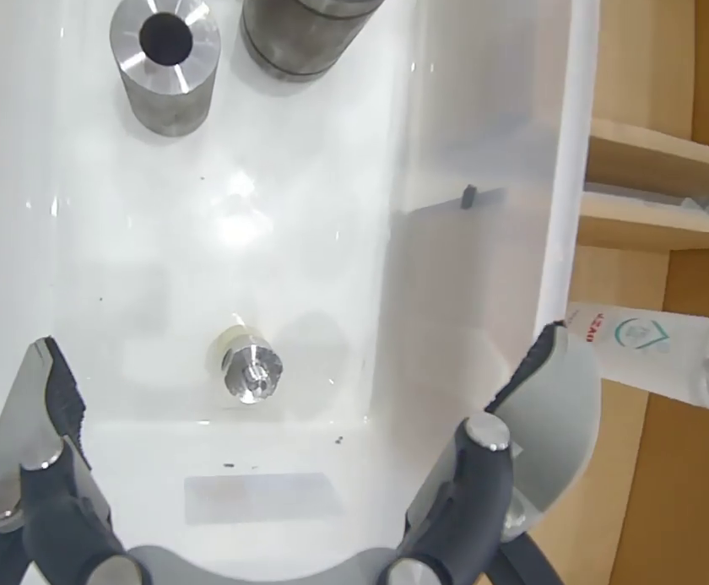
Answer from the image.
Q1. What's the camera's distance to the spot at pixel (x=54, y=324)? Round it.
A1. about 7 inches

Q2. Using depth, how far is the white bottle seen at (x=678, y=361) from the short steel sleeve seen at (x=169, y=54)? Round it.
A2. about 10 inches

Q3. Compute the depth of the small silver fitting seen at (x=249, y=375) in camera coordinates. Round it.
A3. about 7 inches

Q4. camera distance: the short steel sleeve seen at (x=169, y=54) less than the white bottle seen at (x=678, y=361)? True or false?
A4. true

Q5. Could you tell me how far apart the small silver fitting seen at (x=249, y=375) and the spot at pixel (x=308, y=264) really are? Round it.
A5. about 3 inches

